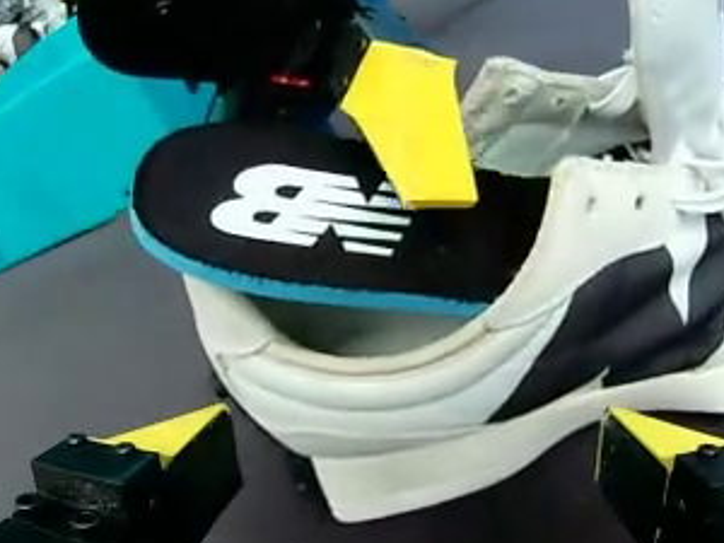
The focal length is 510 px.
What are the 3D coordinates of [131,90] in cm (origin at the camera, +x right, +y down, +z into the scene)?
(-17.3, -12.7, 33.2)

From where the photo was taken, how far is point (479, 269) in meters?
0.12

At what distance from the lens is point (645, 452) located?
0.267 ft

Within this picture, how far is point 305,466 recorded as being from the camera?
20.9 cm

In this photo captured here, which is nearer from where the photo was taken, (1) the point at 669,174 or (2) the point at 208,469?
(2) the point at 208,469

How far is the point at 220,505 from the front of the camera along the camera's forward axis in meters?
0.10

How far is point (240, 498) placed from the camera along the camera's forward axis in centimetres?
20.9

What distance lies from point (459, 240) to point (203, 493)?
0.08 metres

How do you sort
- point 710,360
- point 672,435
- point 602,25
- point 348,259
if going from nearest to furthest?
point 672,435 → point 348,259 → point 710,360 → point 602,25

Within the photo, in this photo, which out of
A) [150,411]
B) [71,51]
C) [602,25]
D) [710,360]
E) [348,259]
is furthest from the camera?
[71,51]

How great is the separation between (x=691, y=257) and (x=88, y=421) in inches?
12.28

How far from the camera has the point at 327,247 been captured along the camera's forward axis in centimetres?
11.0

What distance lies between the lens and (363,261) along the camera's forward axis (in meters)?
0.11

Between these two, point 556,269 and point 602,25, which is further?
point 602,25

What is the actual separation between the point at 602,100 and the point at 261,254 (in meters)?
0.12

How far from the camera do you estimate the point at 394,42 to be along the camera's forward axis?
0.413 feet

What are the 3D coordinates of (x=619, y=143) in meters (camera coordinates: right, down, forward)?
(0.085, -0.042, 0.150)

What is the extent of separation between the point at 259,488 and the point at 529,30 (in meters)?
0.40

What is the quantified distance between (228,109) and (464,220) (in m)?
0.11

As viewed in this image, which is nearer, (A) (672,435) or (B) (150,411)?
(A) (672,435)

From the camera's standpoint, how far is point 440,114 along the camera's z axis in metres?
0.11

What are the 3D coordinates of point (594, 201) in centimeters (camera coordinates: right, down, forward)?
(5.5, -1.6, 11.2)

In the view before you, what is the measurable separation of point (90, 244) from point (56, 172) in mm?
69
